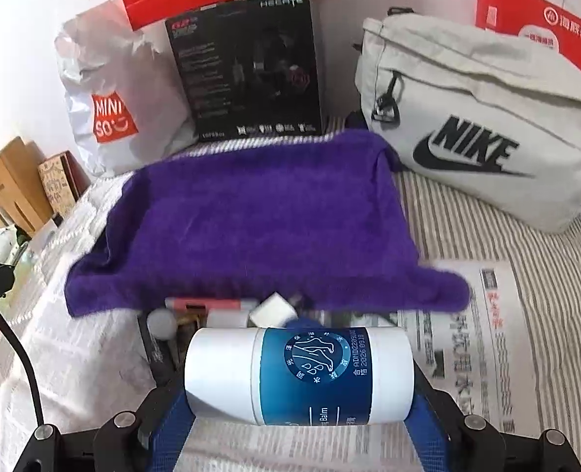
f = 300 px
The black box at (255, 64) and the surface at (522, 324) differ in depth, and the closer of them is the surface at (522, 324).
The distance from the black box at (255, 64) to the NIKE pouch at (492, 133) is 31.9 cm.
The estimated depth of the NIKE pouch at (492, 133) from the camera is 25.4 cm.
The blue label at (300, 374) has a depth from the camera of 8.1 cm.
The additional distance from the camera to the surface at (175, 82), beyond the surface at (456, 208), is 11.4 cm.
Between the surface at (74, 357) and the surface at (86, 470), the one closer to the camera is the surface at (86, 470).
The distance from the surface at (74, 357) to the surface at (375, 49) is 47.8 cm.
